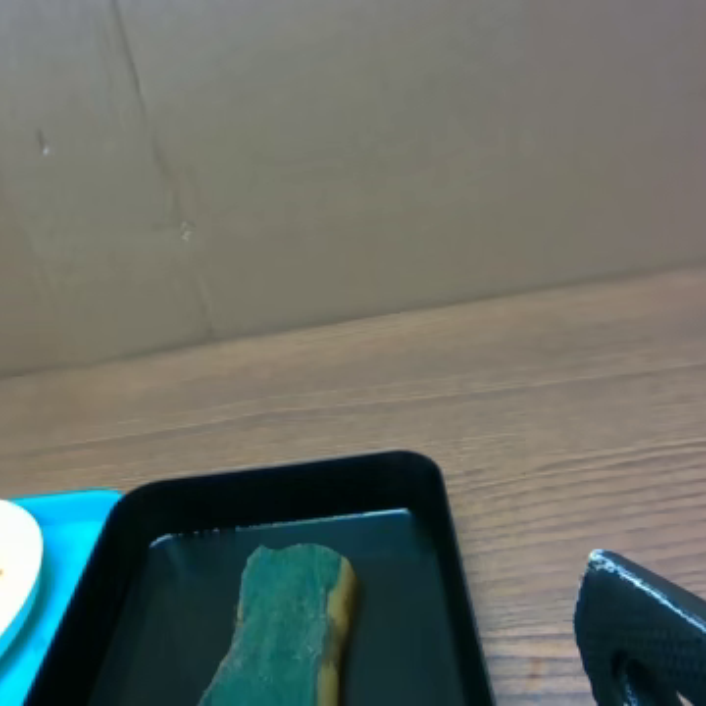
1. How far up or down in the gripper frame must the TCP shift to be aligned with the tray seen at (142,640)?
19.7 centimeters down
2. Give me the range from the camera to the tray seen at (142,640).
32.3 centimeters
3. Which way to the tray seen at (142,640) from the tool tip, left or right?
left
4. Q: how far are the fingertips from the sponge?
21.7 centimeters
